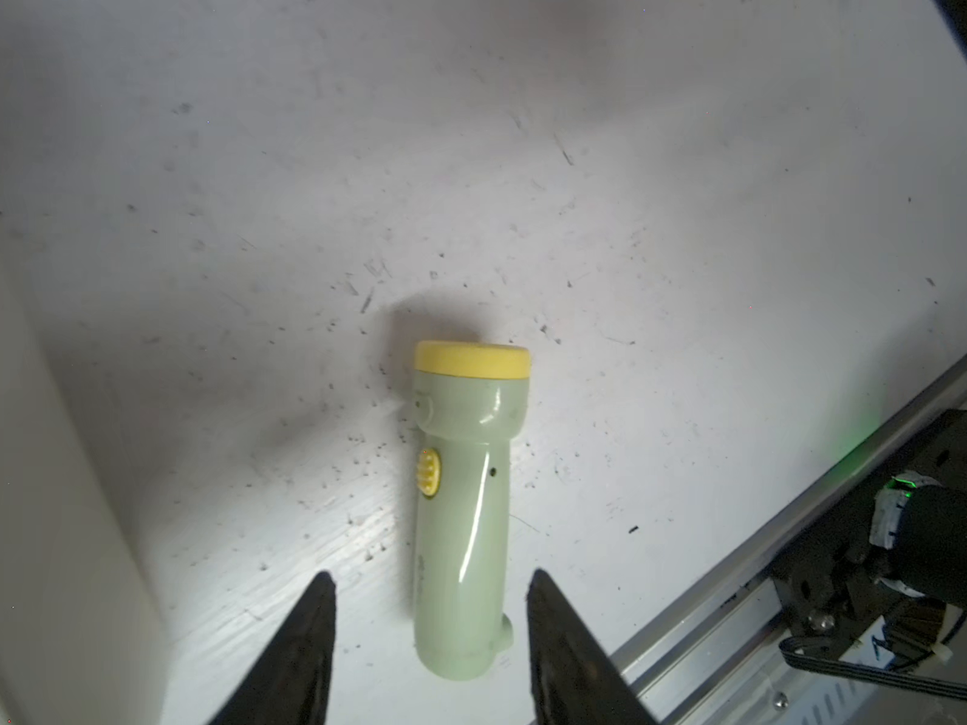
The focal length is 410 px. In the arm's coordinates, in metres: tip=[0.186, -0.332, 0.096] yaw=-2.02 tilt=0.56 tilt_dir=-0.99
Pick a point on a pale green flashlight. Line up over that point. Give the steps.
Pale green flashlight: pixel (469, 377)
Going straight down, the gripper lands at: (368, 483)
Offset right in the image ≈ 0.028 m
Offset up in the image ≈ 0.043 m
Image right, in the arm's axes = (cos(yaw), sin(yaw)) = (cos(-2.02), sin(-2.02)) = (-0.434, -0.901)
Image up, in the arm's axes = (-sin(yaw), cos(yaw)) = (0.901, -0.434)
Move = offset right · image right + offset up · image up = 0.028 · (-0.434, -0.901) + 0.043 · (0.901, -0.434) = (0.027, -0.044) m
New position = tip + move = (0.186, -0.332) + (0.027, -0.044) = (0.213, -0.376) m
Distance to move = √(0.027² + (-0.044)²) = 0.052 m
Lined up before the move (within 0.02 m)? 0.052 ≥ 0.02, so no
